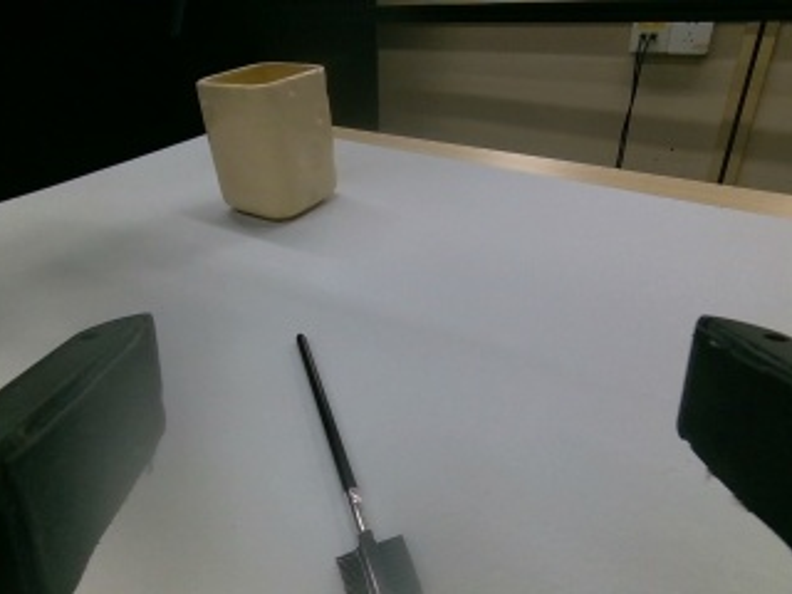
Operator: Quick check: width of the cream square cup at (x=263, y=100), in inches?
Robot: I'd estimate 3.8 in.
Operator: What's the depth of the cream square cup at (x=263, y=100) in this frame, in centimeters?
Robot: Around 38.9 cm.
